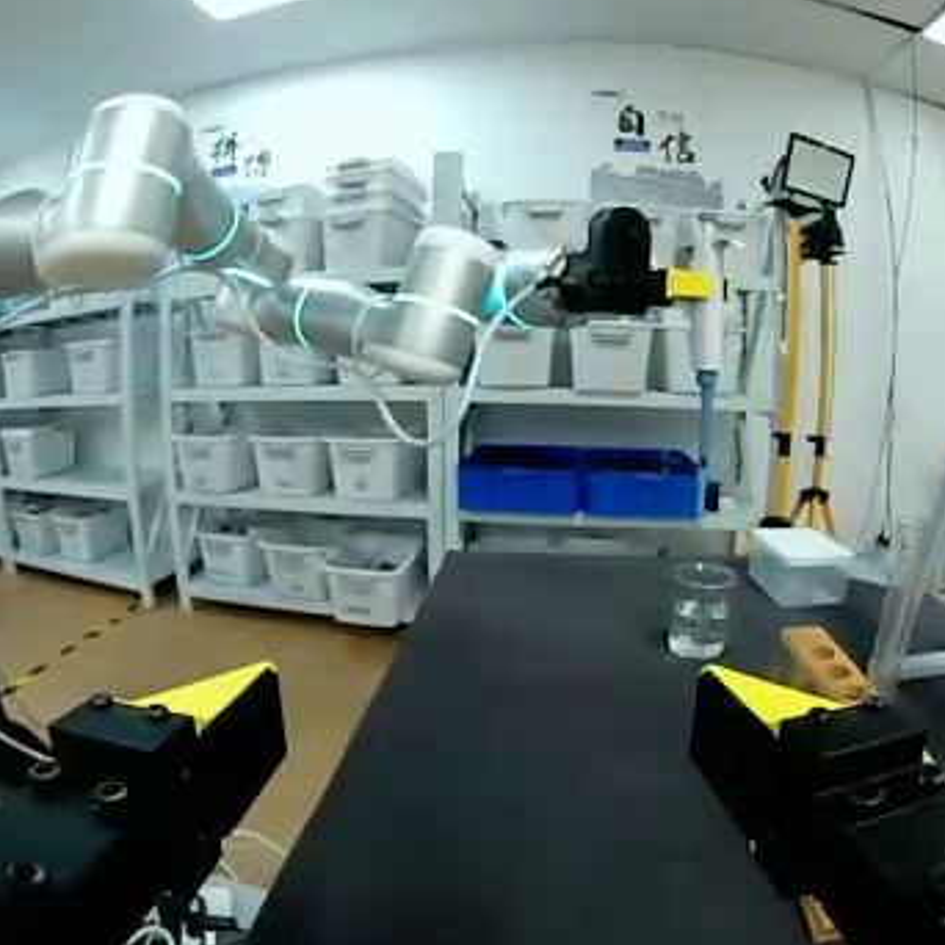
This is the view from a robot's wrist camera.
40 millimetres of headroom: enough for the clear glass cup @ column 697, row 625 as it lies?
Nope.
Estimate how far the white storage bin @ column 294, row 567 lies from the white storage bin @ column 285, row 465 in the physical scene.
398 millimetres.
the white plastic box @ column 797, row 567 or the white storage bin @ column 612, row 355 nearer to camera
The white plastic box.
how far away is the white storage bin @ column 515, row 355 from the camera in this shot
1899 millimetres.
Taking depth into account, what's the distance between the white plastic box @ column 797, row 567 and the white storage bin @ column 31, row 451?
3205 millimetres.
